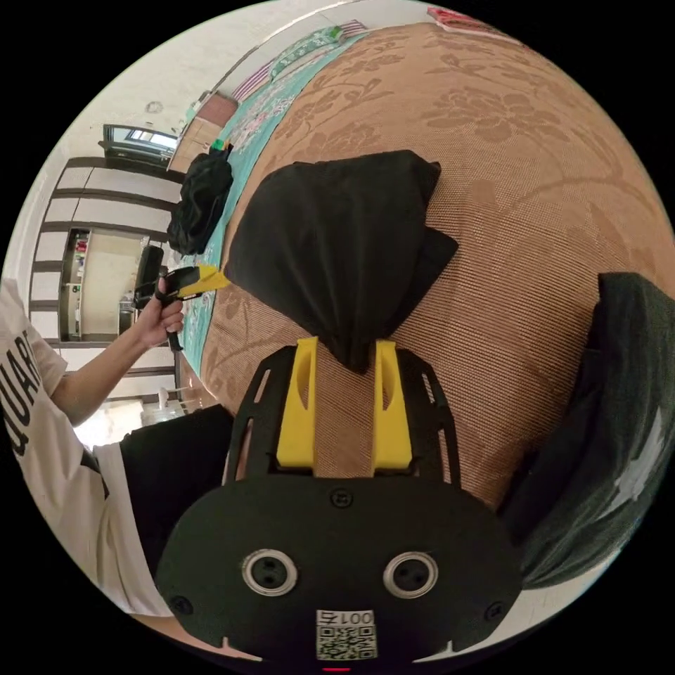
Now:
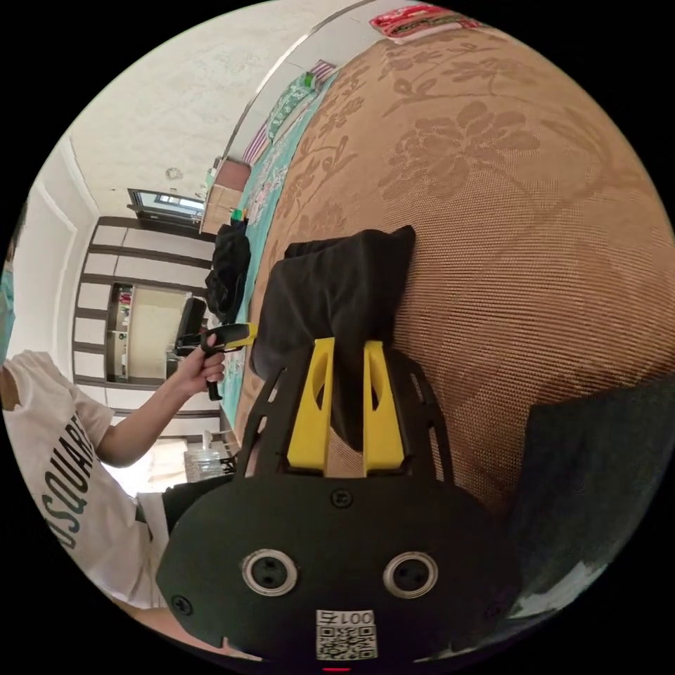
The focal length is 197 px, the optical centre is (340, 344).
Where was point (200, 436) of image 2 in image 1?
[156, 396]
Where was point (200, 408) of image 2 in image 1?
[156, 364]
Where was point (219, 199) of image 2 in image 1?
[196, 133]
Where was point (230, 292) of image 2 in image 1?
[204, 214]
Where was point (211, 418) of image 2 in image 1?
[167, 376]
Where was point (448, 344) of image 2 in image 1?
[498, 247]
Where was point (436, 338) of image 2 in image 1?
[486, 240]
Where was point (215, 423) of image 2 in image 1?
[171, 381]
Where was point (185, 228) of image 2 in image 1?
[153, 166]
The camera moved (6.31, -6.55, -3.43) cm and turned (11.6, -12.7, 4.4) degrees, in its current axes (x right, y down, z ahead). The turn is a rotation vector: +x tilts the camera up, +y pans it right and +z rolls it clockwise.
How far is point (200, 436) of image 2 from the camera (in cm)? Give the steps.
In image 1: (156, 396)
Lens distortion: too large to triangulate
Depth ≈ 280.8 cm
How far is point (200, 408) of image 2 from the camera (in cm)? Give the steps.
In image 1: (156, 364)
Lens distortion: too large to triangulate
Depth ≈ 286.9 cm
